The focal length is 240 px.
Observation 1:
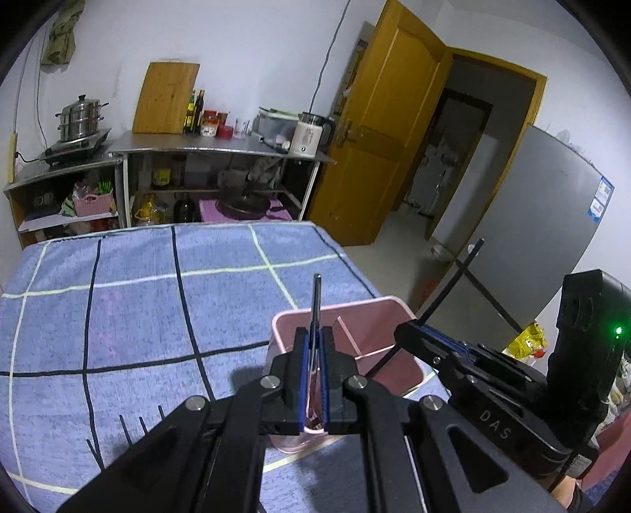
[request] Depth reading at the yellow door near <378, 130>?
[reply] 136.3 centimeters
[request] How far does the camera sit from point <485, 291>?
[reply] 88.5 centimeters
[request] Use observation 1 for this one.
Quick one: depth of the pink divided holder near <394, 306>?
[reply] 25.4 centimeters
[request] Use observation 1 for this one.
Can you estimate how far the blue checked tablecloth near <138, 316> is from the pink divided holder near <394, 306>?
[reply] 33.7 centimeters
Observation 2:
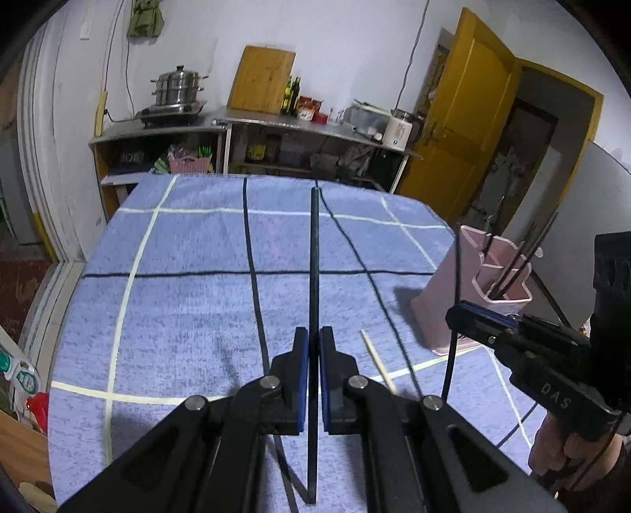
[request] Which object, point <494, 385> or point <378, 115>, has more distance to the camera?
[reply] Point <378, 115>
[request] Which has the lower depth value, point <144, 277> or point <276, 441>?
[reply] Point <276, 441>
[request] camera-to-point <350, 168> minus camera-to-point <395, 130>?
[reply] 41.3 centimeters
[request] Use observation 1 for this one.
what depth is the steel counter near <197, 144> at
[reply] 94.3 centimeters
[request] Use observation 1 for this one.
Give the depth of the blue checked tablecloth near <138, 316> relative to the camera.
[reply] 27.4 centimeters
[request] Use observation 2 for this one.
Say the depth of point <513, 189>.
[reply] 277.0 centimeters
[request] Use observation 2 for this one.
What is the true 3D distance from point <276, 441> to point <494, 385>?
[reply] 30.7 centimeters
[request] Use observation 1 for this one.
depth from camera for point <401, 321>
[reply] 24.8 centimeters
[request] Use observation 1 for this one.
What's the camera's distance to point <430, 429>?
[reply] 5.1 centimeters
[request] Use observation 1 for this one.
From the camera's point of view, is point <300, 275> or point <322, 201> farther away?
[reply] Point <322, 201>
